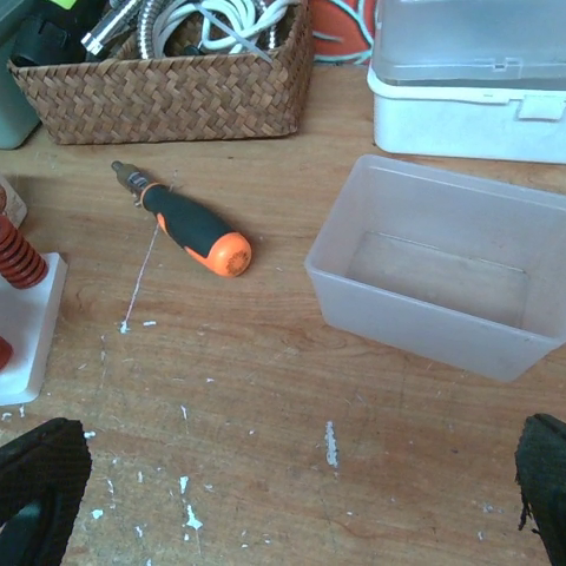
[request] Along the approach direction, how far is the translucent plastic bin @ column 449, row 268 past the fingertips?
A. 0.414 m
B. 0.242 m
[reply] B. 0.242 m
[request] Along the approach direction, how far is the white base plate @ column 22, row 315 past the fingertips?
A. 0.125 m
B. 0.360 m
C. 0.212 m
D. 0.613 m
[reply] C. 0.212 m
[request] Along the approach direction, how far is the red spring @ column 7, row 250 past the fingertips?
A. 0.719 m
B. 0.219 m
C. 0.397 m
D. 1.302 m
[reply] B. 0.219 m
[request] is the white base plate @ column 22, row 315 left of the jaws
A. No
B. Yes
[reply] B. Yes
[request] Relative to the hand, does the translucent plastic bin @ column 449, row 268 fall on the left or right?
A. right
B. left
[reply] A. right
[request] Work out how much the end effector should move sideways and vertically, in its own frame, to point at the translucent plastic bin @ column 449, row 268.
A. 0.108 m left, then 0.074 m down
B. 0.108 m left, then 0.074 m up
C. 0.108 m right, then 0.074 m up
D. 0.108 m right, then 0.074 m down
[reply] D. 0.108 m right, then 0.074 m down
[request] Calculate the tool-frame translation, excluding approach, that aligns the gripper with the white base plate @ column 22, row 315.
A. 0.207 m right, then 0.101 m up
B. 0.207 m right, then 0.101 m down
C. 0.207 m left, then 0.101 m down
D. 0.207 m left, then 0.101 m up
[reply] C. 0.207 m left, then 0.101 m down
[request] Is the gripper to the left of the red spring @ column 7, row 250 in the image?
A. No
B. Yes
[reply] A. No
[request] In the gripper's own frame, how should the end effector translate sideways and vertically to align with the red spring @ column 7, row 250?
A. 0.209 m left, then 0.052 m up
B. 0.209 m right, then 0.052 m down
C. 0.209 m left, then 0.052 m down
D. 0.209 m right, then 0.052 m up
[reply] C. 0.209 m left, then 0.052 m down
